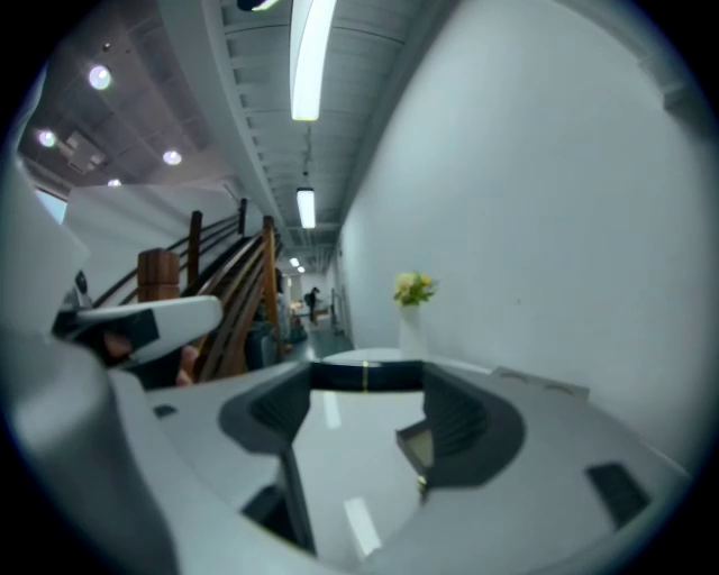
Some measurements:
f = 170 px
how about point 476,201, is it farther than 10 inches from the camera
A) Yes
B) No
A) Yes
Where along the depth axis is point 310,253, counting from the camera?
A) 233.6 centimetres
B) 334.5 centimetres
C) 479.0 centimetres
C) 479.0 centimetres
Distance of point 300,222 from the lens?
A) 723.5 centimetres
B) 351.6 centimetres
B) 351.6 centimetres
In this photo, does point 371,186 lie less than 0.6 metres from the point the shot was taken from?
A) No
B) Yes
A) No
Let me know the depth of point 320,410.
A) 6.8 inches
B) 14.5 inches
B) 14.5 inches
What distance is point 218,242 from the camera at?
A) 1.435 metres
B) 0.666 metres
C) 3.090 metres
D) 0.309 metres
C) 3.090 metres
